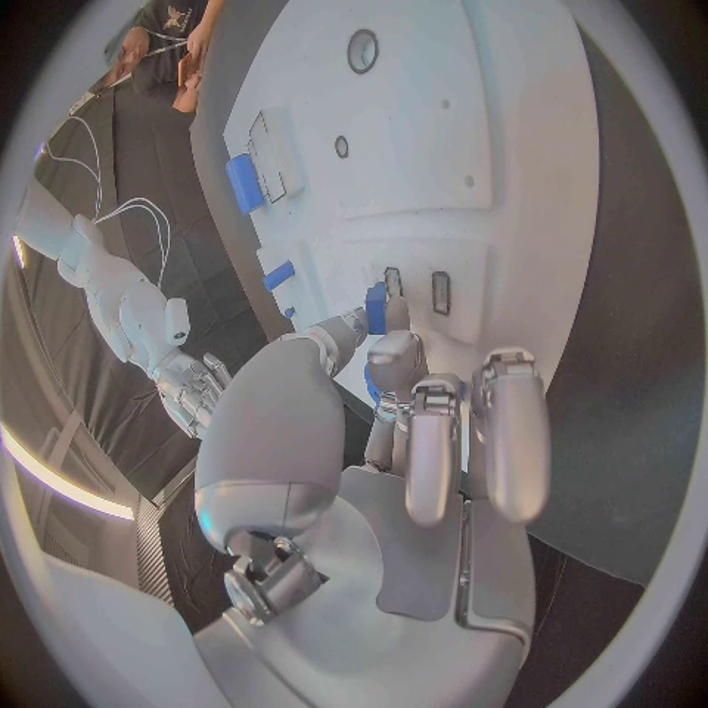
The distance from the camera to the surface at (x=314, y=210) exceeds that to the surface at (x=452, y=273) by 6.1 cm.
From where the picture was taken, the surface at (x=453, y=339) is about 13.5 cm away.
The range from the camera to the surface at (x=291, y=232) is 21.1 cm.
By my estimate, the surface at (x=431, y=276) is 11.5 cm from the camera.
Of the surface at (x=239, y=310) and the surface at (x=369, y=242), nearest the camera position is the surface at (x=369, y=242).
